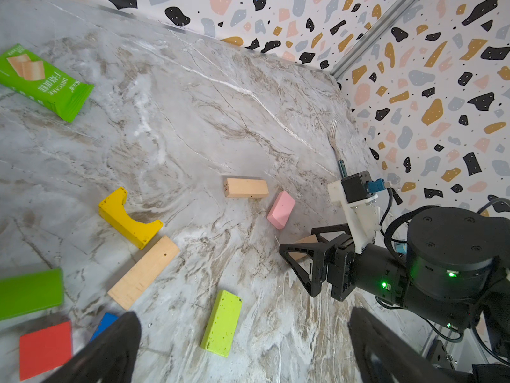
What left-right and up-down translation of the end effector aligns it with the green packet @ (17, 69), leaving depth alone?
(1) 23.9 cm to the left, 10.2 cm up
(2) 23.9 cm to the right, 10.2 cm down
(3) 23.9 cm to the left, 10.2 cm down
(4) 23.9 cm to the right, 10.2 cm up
1
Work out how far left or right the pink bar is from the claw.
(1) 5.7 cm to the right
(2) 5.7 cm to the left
1
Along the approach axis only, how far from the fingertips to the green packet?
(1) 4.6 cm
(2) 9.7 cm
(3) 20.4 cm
3
